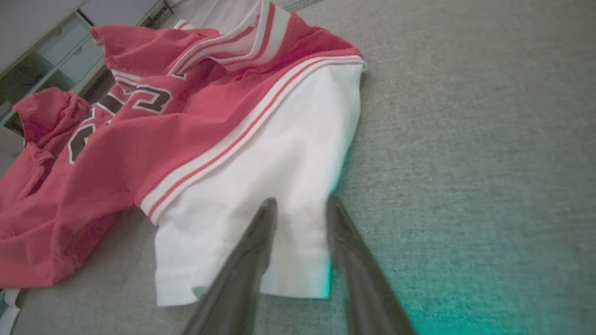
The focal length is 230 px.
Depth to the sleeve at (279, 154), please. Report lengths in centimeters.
12.1 cm
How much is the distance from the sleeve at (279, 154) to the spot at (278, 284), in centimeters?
6.3 cm
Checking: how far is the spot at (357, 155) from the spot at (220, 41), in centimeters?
12.8 cm
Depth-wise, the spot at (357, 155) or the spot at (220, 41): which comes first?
the spot at (357, 155)
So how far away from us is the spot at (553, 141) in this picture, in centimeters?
8.7 cm
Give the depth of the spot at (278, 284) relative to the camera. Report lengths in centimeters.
9.4 cm
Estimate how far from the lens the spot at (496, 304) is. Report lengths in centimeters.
7.2 cm
